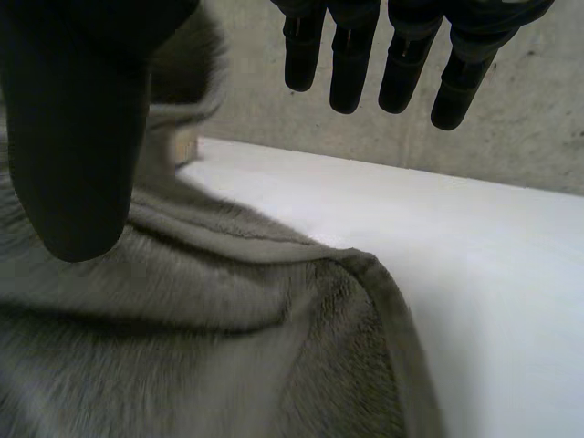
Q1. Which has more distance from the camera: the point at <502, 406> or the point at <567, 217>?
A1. the point at <567, 217>

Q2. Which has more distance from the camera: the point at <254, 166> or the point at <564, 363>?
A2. the point at <254, 166>

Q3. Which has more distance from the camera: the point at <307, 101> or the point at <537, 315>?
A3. the point at <307, 101>

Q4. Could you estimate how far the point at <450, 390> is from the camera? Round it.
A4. 17 cm

